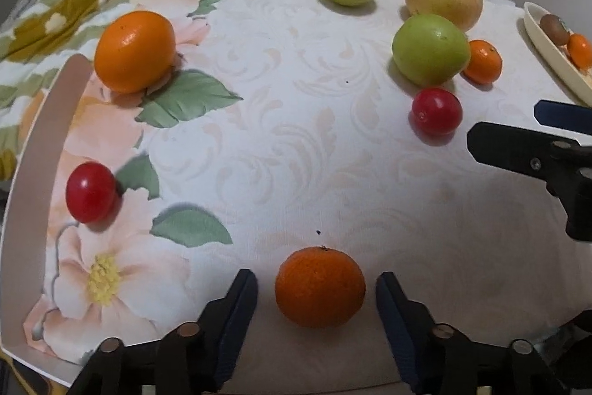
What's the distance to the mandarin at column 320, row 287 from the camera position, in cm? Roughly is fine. 10 cm.
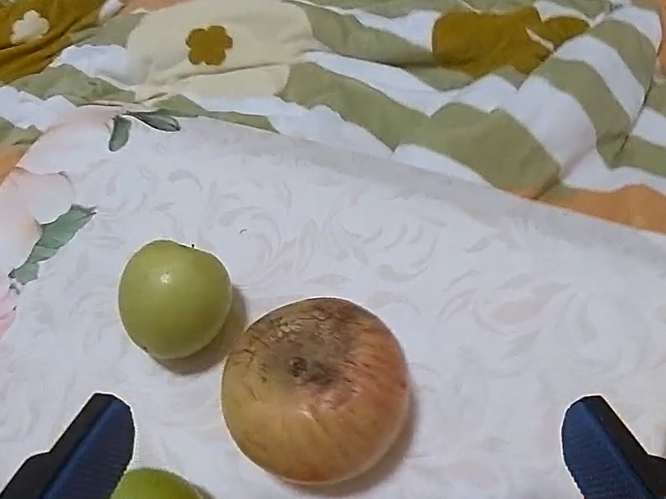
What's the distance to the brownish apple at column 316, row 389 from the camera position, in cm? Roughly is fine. 17 cm.
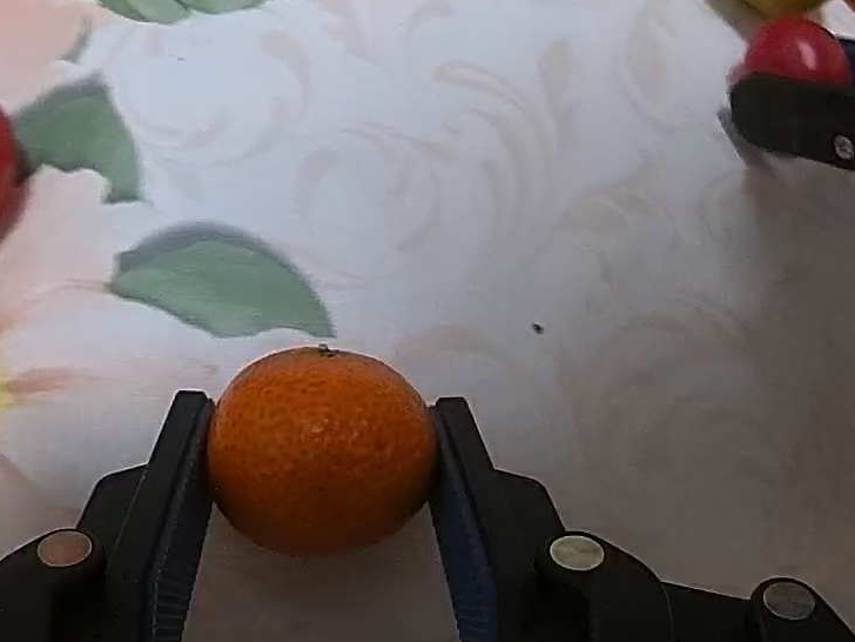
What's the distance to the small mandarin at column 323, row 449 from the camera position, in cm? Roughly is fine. 10 cm.
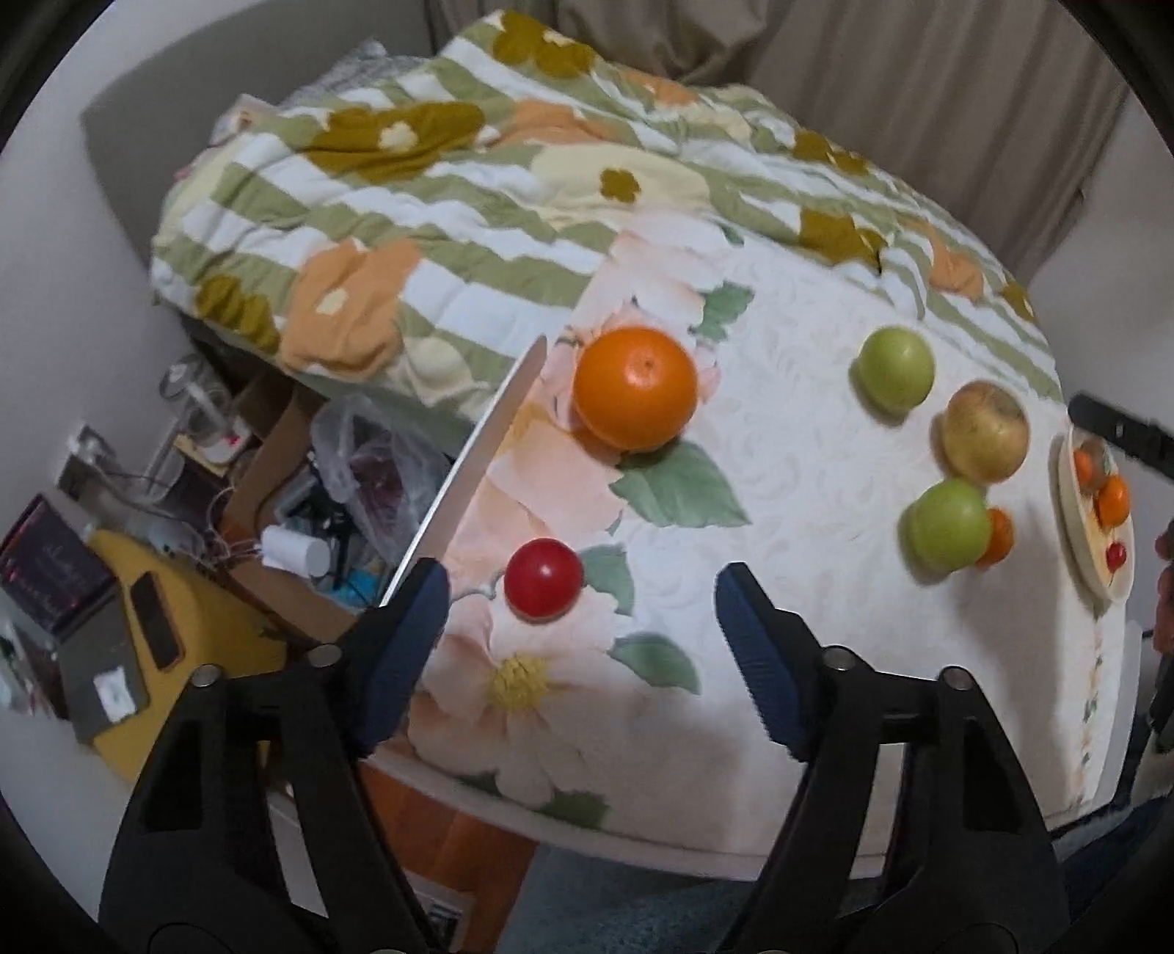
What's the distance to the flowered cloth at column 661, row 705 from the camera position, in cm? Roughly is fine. 17 cm.
